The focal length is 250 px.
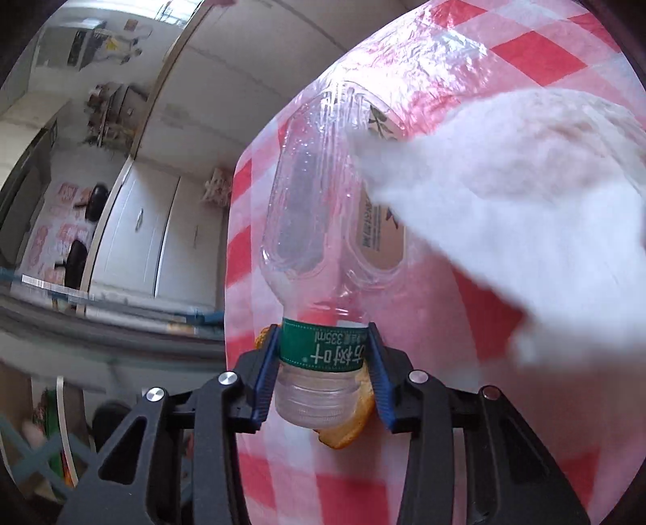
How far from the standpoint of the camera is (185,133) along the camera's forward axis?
1.02m

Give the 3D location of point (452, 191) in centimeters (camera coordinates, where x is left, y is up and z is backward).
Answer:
(-6.4, 3.9, -10.6)

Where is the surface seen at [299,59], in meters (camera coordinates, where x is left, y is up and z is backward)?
(0.102, 0.914, -0.786)

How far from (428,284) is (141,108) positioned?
6.274 feet

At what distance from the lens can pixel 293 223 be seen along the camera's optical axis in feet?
0.36

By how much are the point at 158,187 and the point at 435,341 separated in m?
1.51

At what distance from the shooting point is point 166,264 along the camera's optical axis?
104.5 cm

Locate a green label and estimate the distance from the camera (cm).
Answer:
[323,347], 9.9 cm

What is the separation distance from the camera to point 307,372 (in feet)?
0.33

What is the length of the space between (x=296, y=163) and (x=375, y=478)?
167 mm

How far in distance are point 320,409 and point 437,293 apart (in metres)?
0.07

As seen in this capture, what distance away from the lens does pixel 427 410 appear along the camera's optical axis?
2.37 inches

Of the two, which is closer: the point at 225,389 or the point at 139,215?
the point at 225,389

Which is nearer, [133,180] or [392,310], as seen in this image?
[392,310]

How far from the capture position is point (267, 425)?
163 millimetres

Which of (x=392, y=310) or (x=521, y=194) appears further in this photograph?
(x=392, y=310)

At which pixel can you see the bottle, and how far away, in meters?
(315, 250), 0.106 meters

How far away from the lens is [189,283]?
1.11m

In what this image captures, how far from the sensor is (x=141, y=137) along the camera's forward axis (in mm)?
936
